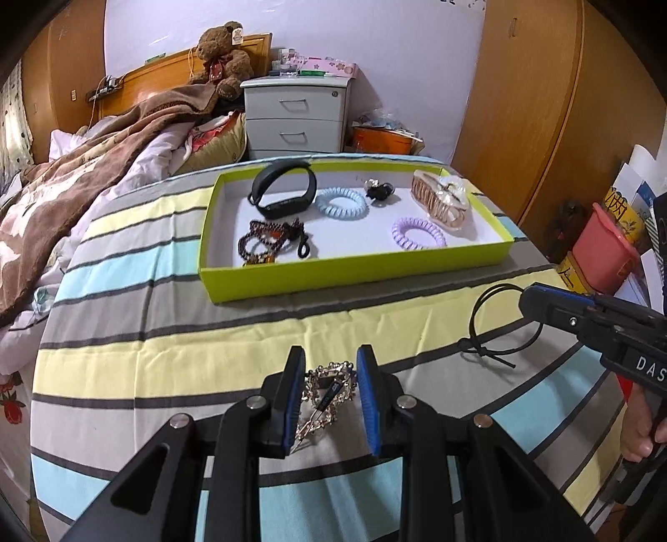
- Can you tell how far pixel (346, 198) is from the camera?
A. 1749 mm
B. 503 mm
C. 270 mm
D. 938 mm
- C.
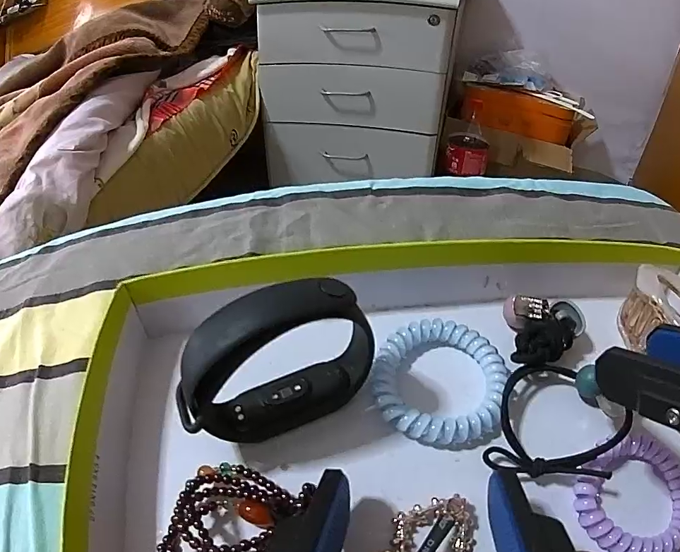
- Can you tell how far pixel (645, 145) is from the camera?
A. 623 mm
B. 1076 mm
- B.
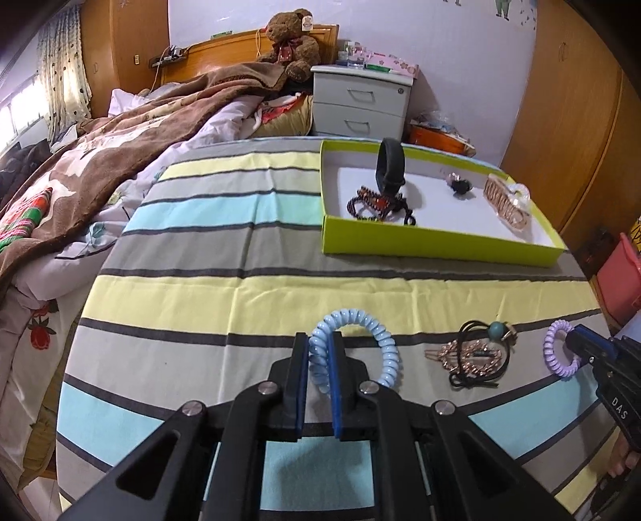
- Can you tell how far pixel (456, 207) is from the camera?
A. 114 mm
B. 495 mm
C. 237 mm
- C.
